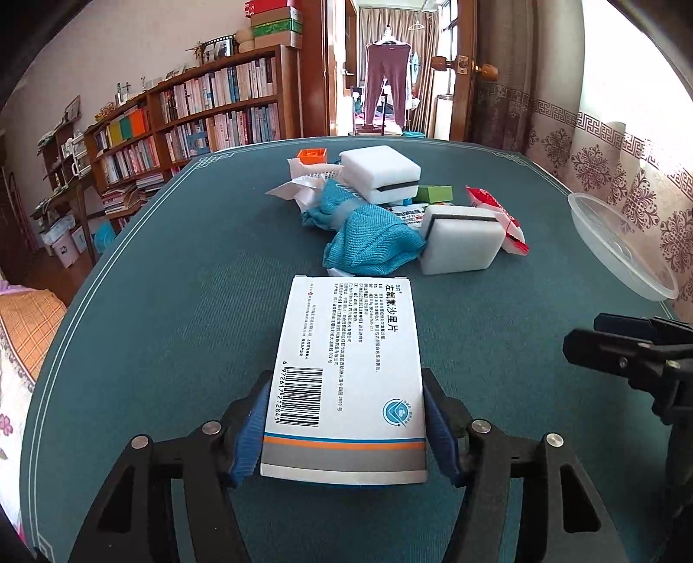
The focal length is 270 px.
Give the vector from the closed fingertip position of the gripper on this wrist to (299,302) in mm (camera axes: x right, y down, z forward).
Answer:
(-24, -36, 0)

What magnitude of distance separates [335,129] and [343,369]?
161.7 centimetres

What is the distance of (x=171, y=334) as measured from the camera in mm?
158

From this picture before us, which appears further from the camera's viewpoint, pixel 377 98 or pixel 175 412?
pixel 377 98

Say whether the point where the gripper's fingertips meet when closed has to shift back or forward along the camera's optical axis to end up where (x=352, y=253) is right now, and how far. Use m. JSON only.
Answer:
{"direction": "forward", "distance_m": 0.033}

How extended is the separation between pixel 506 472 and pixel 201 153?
163.6 centimetres

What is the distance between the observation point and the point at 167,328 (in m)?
0.162

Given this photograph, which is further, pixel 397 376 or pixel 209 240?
pixel 209 240

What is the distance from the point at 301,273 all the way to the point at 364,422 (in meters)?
0.129

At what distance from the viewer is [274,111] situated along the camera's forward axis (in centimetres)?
98.5

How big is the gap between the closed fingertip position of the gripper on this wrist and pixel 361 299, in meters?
0.038

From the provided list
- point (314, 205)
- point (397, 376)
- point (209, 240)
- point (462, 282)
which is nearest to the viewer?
point (397, 376)

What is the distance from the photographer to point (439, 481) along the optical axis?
10.0 cm

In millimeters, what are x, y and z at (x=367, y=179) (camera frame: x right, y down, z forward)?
(14, -88, 175)

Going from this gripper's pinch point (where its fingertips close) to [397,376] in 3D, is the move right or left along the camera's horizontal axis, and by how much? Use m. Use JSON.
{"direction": "right", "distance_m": 0.021}

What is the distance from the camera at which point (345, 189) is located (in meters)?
0.199

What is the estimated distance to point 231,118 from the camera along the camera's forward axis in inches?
39.65

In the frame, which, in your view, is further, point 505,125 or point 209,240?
point 505,125

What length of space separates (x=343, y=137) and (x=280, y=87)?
2.528 ft

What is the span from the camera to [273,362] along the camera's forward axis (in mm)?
146

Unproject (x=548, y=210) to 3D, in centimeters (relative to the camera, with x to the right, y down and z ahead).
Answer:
(29.2, -13.8, 29.2)

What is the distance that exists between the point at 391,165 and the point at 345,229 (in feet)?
0.210

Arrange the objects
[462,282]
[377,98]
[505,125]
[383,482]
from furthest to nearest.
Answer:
[377,98] > [505,125] > [462,282] > [383,482]

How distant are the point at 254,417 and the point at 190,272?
0.171 meters

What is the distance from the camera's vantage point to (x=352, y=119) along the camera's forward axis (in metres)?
2.558

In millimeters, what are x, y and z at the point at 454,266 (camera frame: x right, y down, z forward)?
(79, -28, 187)

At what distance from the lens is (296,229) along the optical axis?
23.8 centimetres
